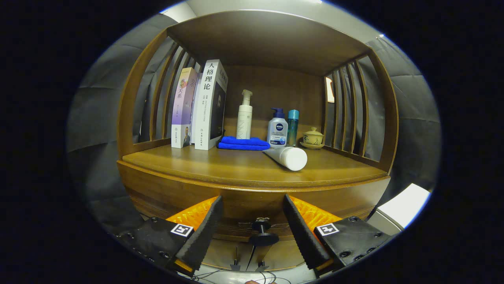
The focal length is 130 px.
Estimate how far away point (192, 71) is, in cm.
24.9
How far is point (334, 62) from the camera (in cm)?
29.1
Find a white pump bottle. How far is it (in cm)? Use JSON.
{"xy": [244, 119], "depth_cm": 37.4}
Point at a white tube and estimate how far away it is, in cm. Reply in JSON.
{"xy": [291, 157], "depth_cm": 18.3}
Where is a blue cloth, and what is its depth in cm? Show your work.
Pixel: (252, 144)
Opposite edges: (219, 142), (269, 144)
Size in the image = sqrt((269 - 219)**2 + (144 - 142)**2) = 50 px
Actual size ~ 12.8 cm
Depth = focal length * actual size / size in the image = 130 * 12.8 / 50 = 33.3 cm
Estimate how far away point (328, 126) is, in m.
0.441
